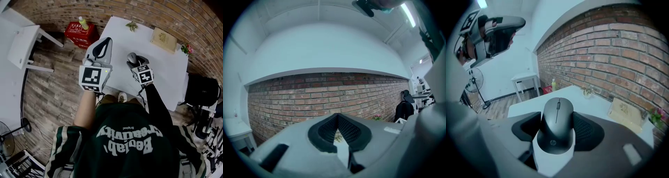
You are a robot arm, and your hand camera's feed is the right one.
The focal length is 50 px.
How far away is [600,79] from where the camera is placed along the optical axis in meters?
0.318

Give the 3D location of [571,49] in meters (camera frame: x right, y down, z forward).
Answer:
(0.144, -0.387, 0.453)

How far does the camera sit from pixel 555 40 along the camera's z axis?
610 millimetres

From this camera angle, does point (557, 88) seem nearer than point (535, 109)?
No

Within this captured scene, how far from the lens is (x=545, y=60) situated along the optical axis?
1.069m

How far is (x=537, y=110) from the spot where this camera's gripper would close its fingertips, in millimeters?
201

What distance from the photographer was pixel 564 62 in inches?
23.68

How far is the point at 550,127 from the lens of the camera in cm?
6.9

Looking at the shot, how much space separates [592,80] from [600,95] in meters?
0.135

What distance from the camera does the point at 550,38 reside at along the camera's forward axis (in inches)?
27.20

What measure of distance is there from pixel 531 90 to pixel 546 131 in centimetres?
224.0

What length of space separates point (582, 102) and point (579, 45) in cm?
47.3

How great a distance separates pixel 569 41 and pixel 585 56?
25.8cm

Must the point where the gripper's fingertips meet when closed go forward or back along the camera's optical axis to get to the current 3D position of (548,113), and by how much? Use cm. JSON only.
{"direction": "back", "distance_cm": 2.3}

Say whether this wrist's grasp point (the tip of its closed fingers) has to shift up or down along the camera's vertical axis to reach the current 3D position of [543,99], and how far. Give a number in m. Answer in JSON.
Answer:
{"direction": "down", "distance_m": 0.028}

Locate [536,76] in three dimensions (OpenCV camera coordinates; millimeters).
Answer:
(-796, -422, 1896)

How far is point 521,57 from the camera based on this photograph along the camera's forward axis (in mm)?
1413

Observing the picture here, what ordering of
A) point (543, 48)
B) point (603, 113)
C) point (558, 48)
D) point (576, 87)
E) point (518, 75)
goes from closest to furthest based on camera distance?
point (603, 113)
point (576, 87)
point (558, 48)
point (543, 48)
point (518, 75)

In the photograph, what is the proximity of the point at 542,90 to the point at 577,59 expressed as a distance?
1802 mm

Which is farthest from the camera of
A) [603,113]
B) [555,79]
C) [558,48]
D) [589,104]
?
[555,79]

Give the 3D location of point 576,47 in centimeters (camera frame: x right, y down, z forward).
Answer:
(17.5, -37.6, 40.3)

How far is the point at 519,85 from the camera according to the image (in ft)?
5.631

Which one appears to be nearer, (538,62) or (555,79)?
(555,79)

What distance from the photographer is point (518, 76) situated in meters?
1.126

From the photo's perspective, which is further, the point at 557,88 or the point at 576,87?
the point at 557,88

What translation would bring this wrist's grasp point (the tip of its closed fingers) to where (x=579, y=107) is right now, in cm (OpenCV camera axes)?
(13.1, 6.2, 17.4)

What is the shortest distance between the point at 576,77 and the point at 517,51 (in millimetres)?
2023
